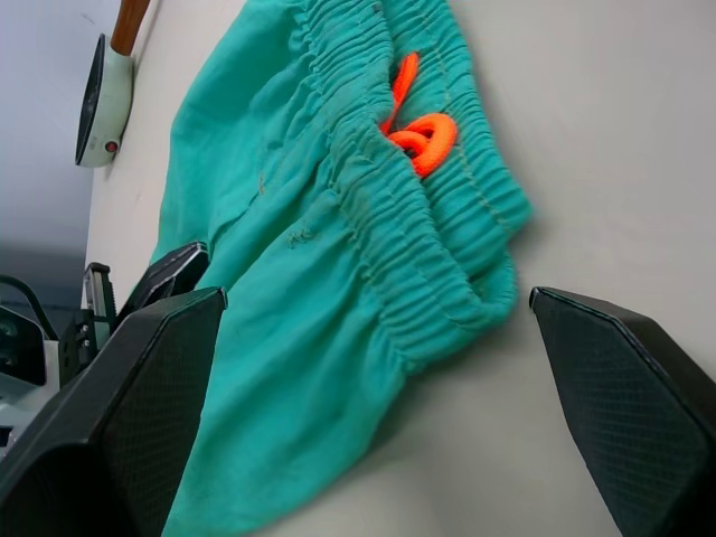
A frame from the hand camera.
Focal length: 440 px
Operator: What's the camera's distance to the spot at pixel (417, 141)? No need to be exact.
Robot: Approximately 0.12m.
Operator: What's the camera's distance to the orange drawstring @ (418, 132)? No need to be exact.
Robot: Approximately 0.12m.
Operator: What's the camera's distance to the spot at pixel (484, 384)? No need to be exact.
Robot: Approximately 0.10m.
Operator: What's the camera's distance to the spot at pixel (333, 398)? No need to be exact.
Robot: Approximately 0.12m.
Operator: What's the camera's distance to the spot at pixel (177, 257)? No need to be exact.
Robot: Approximately 0.21m.
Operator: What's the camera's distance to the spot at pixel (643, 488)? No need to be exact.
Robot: Approximately 0.07m.
